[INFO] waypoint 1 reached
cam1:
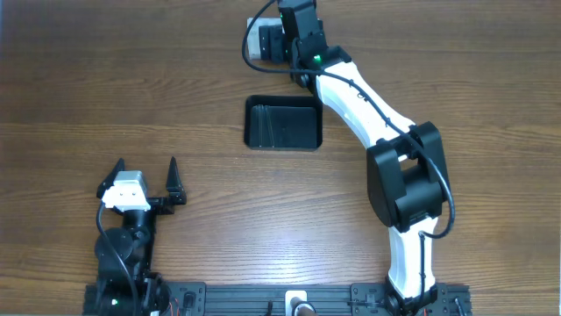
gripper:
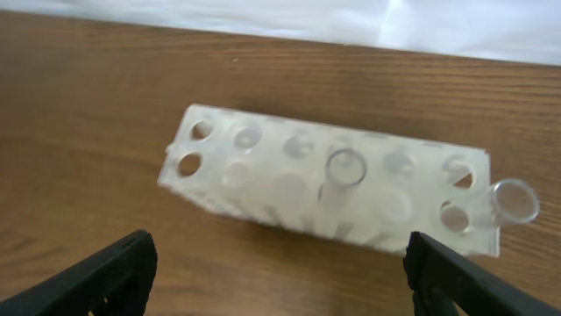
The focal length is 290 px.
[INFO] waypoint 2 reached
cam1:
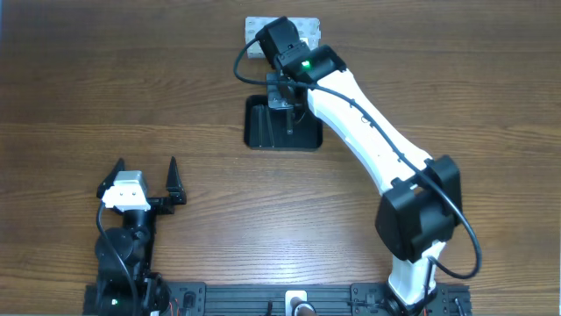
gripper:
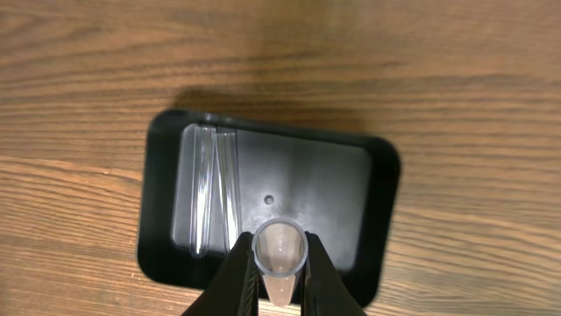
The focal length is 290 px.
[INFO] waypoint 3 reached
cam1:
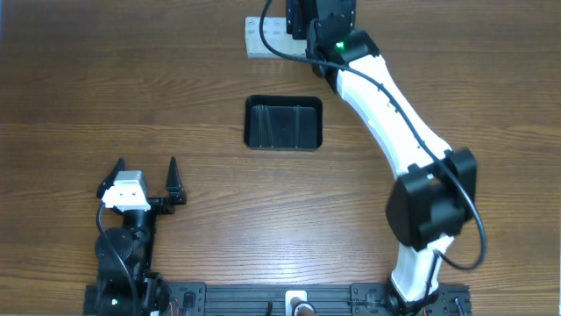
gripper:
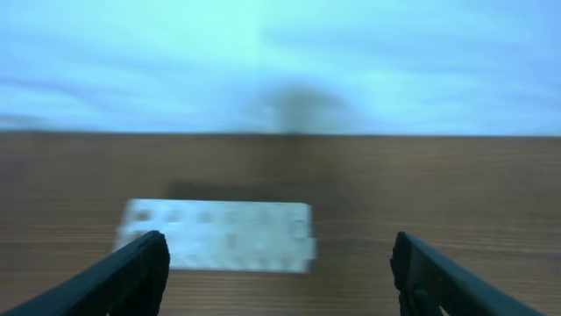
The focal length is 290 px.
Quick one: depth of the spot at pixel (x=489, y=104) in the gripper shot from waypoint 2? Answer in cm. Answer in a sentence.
From the lens, the spot at pixel (x=489, y=104) in the gripper shot from waypoint 2 is about 23.7 cm away.
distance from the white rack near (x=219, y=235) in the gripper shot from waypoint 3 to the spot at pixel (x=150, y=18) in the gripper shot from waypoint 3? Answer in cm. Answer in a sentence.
The spot at pixel (x=150, y=18) in the gripper shot from waypoint 3 lies at a distance from the white rack near (x=219, y=235) in the gripper shot from waypoint 3 of about 22.2 cm.
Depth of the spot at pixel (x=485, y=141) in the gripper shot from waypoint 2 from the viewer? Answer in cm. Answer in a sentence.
The estimated depth of the spot at pixel (x=485, y=141) in the gripper shot from waypoint 2 from the camera is 23.9 cm.
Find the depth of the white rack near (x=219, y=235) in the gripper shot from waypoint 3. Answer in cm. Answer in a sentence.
The camera sees the white rack near (x=219, y=235) in the gripper shot from waypoint 3 at a depth of 27.0 cm.
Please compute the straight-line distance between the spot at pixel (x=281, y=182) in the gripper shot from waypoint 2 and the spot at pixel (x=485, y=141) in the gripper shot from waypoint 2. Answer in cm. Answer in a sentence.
The actual distance between the spot at pixel (x=281, y=182) in the gripper shot from waypoint 2 and the spot at pixel (x=485, y=141) in the gripper shot from waypoint 2 is close to 17.6 cm.
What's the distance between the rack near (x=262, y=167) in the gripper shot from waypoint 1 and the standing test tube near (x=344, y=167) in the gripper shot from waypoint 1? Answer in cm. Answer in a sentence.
The distance from the rack near (x=262, y=167) in the gripper shot from waypoint 1 to the standing test tube near (x=344, y=167) in the gripper shot from waypoint 1 is 4.6 cm.
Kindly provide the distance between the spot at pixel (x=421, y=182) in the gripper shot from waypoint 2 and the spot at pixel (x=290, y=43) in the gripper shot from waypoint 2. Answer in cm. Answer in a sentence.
The direct distance between the spot at pixel (x=421, y=182) in the gripper shot from waypoint 2 and the spot at pixel (x=290, y=43) in the gripper shot from waypoint 2 works out to 16.2 cm.
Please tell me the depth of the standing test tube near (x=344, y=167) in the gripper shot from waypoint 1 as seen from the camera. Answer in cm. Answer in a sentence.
The depth at the standing test tube near (x=344, y=167) in the gripper shot from waypoint 1 is 16.0 cm.
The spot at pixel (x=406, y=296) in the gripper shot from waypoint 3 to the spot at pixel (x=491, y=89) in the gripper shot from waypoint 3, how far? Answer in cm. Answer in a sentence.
Going straight from the spot at pixel (x=406, y=296) in the gripper shot from waypoint 3 to the spot at pixel (x=491, y=89) in the gripper shot from waypoint 3 covers 37.1 cm.
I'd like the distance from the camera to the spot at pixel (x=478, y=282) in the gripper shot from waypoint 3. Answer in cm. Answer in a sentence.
The spot at pixel (x=478, y=282) in the gripper shot from waypoint 3 lies at roughly 6.5 cm from the camera.
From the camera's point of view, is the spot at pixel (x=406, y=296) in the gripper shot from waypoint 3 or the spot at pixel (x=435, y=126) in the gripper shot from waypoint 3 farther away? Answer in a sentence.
Of the spot at pixel (x=435, y=126) in the gripper shot from waypoint 3 and the spot at pixel (x=406, y=296) in the gripper shot from waypoint 3, the one sitting further away is the spot at pixel (x=435, y=126) in the gripper shot from waypoint 3.
